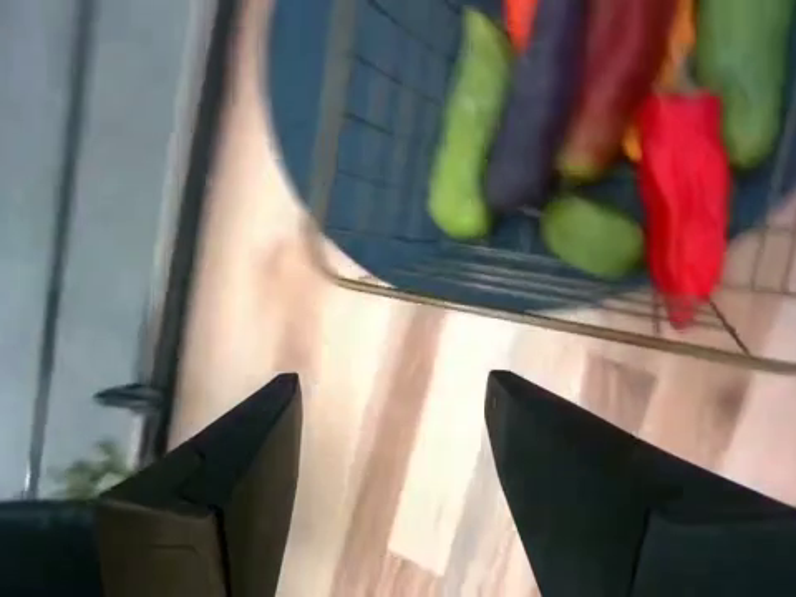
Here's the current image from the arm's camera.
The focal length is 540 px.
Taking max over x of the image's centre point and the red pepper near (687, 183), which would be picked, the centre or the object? the object
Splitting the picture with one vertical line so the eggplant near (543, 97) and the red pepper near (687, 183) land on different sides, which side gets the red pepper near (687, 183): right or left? right
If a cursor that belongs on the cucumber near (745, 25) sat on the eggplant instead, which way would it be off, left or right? left
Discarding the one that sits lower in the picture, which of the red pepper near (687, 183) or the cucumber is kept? the cucumber
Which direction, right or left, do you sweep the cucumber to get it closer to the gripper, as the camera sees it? left
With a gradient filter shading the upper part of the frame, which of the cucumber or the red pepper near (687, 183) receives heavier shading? the cucumber
